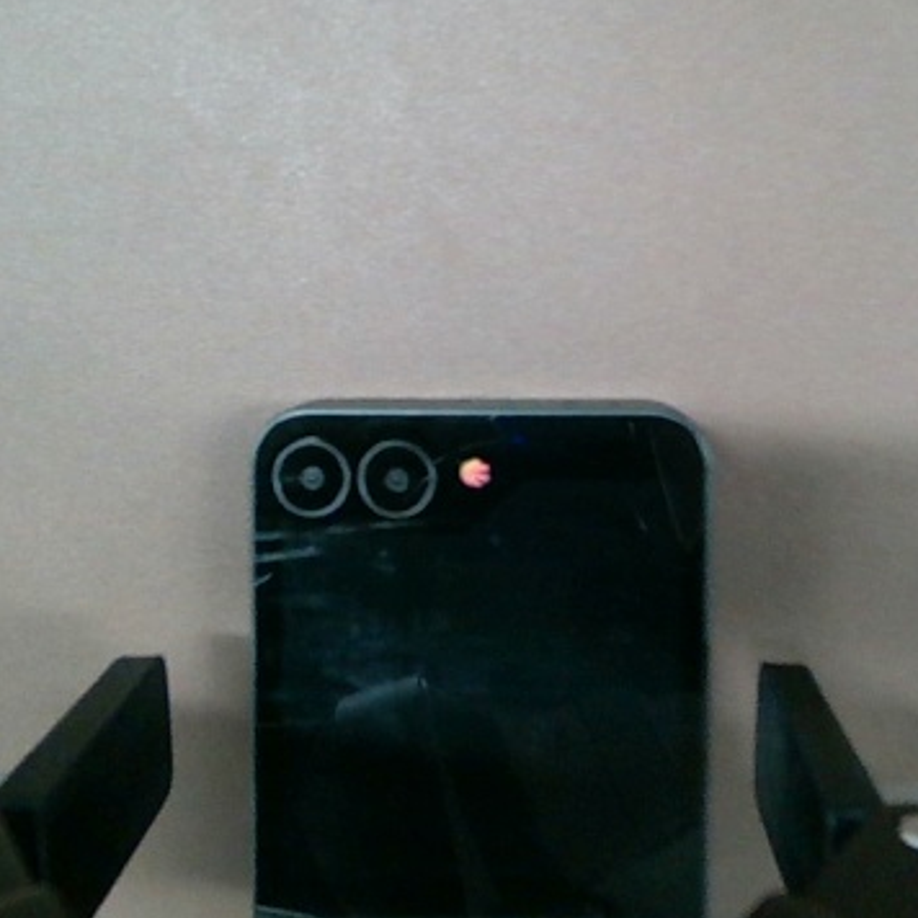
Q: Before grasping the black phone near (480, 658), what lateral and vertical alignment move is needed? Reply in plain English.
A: 0.2 cm right and 1.0 cm up.
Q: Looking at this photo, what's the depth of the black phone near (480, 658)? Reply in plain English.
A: 15.2 cm from the camera.
